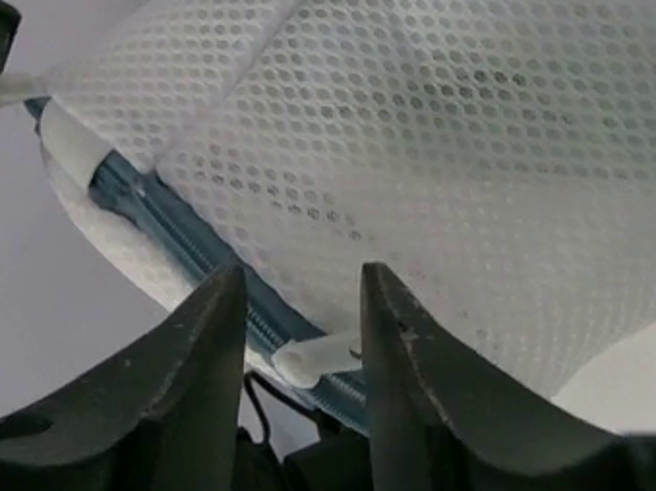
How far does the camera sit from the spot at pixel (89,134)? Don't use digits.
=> seventeen centimetres
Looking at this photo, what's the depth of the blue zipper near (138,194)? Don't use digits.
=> seventeen centimetres
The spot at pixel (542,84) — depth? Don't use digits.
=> seventeen centimetres
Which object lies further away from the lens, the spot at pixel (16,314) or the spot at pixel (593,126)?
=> the spot at pixel (16,314)
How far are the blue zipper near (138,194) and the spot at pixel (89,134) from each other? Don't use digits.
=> two centimetres
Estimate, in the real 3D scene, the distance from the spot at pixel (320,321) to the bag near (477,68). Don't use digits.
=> seven centimetres
